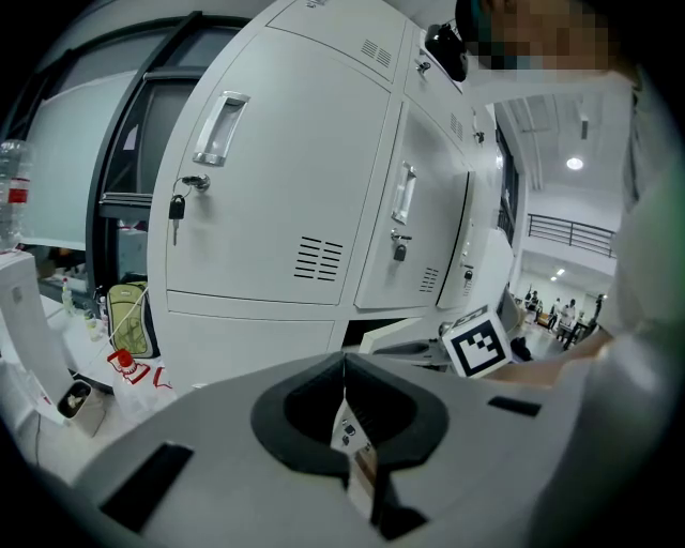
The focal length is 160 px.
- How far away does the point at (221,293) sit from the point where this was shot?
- The point at (221,293) sits about 0.19 metres away.
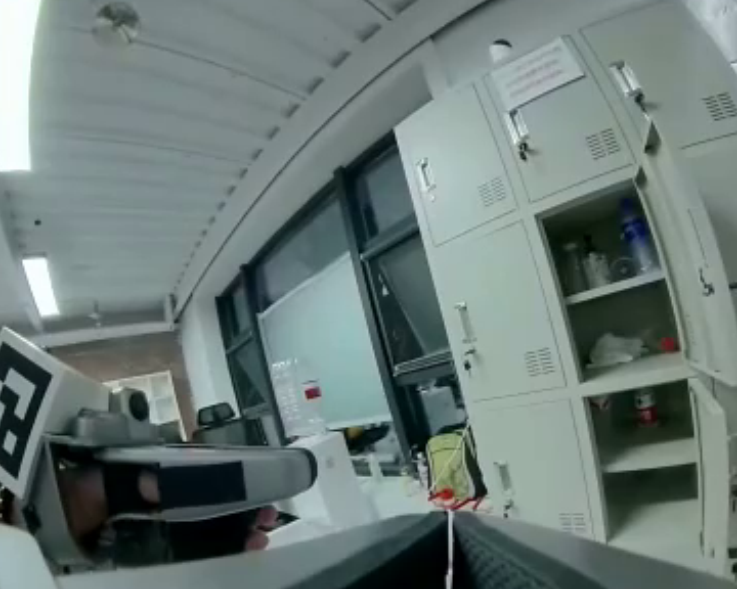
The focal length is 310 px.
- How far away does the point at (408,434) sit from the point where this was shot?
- The point at (408,434) sits about 1.86 metres away.
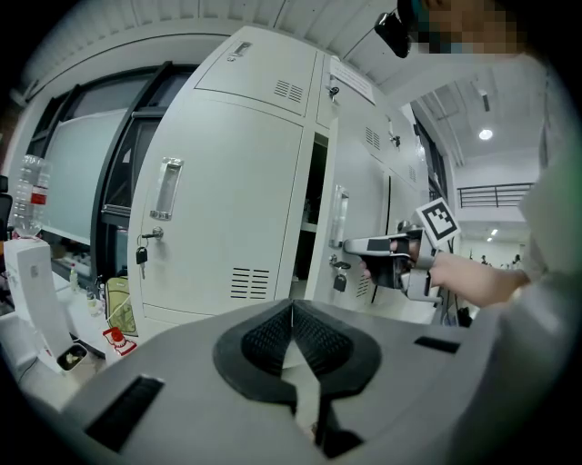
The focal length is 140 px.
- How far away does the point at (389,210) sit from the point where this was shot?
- The point at (389,210) sits about 0.38 metres away.
